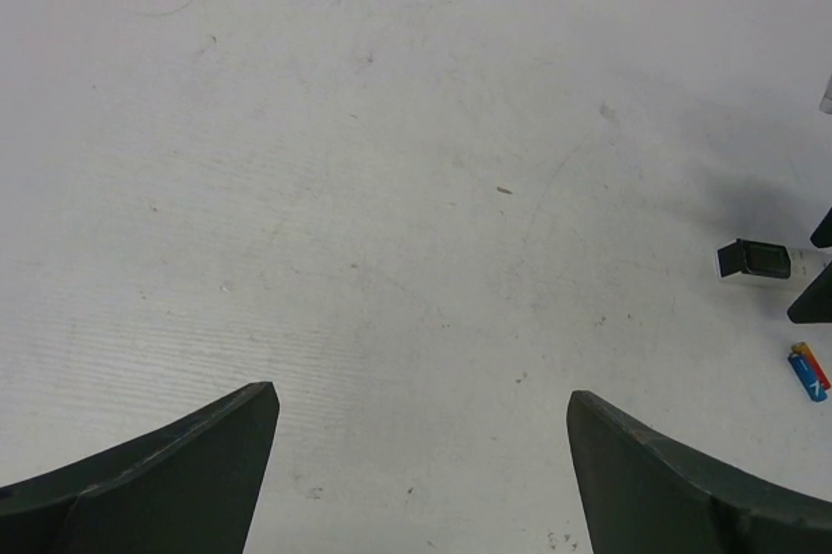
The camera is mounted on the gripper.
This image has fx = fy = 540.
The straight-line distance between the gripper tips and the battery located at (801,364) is 16 in.
